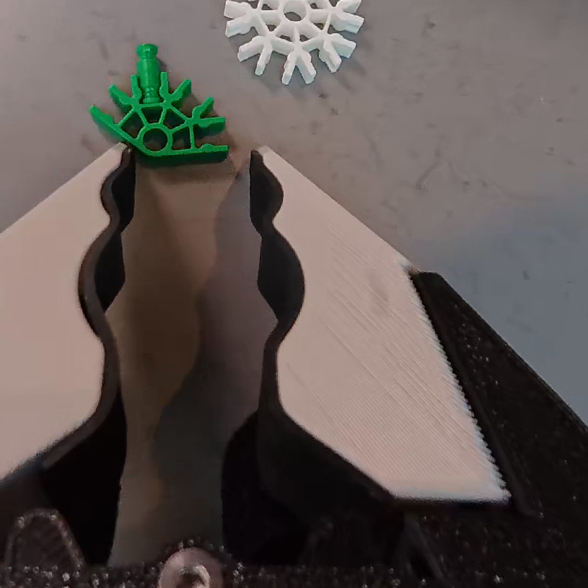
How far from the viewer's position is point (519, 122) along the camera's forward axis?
17.0 centimetres

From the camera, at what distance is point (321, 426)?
75 mm

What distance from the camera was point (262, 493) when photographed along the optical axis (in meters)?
0.15

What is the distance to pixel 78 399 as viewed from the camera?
72mm

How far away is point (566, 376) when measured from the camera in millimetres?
167
